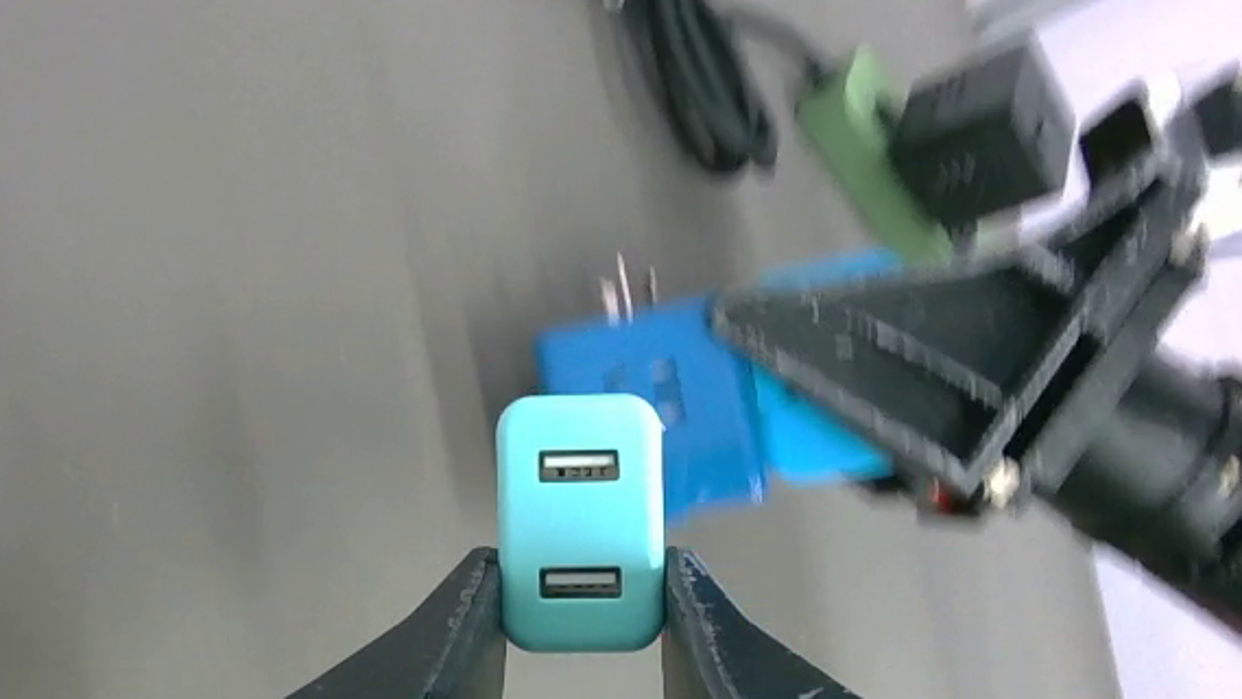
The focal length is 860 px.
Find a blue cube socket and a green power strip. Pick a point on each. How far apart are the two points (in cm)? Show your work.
Blue cube socket: pixel (581, 551), depth ~ 12.8 cm
Green power strip: pixel (839, 119), depth ~ 41.9 cm
Difference in the image plane ~ 22.3 cm
Depth difference = 41.9 - 12.8 = 29.1 cm
Straight-line distance = sqrt(difference in the image plane**2 + depth difference**2) = sqrt(22.3**2 + 29.1**2) = 36.7 cm
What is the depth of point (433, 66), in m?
0.285
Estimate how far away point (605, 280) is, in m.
0.324
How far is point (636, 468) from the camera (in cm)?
12.8
